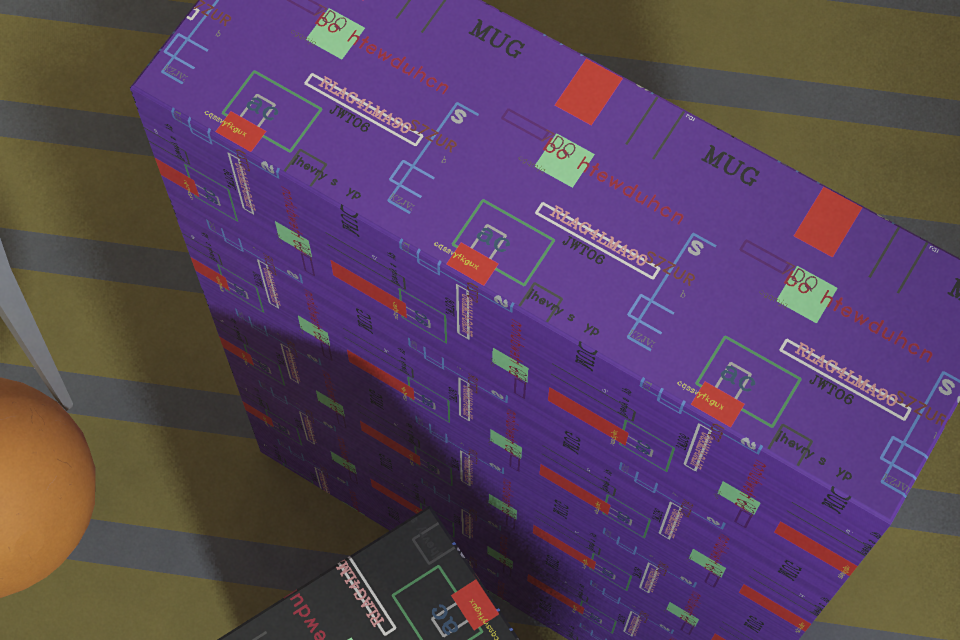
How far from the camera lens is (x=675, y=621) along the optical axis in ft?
1.784

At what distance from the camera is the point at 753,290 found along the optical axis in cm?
39.8

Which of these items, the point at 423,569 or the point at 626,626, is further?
the point at 626,626

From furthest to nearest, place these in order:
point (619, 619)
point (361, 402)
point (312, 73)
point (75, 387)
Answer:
point (75, 387) > point (619, 619) > point (361, 402) > point (312, 73)

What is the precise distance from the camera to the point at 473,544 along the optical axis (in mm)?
606

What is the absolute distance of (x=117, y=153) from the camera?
718 millimetres

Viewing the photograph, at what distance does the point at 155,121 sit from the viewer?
0.426m

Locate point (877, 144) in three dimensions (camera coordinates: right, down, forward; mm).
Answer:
(155, -68, 720)

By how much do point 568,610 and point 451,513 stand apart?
56 millimetres

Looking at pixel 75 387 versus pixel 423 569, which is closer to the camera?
pixel 423 569

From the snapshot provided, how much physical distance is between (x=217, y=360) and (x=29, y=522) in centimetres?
16.5

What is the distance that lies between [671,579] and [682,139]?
14.8 cm

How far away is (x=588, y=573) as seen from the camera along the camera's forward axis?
55.4cm

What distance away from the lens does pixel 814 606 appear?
1.496 ft

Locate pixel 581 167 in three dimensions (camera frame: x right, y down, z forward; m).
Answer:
(0.022, -0.034, 0.409)

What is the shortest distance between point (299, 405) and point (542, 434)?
0.138 metres

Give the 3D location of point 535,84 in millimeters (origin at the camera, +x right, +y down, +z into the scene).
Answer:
(13, -53, 417)

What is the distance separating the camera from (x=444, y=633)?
42.8 centimetres

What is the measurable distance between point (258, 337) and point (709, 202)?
17.8 centimetres

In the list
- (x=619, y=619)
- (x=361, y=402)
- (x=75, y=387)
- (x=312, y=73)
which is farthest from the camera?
(x=75, y=387)

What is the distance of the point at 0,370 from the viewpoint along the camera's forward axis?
2.247 ft

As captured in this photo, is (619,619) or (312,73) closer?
(312,73)

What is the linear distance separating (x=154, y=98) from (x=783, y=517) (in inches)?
6.67
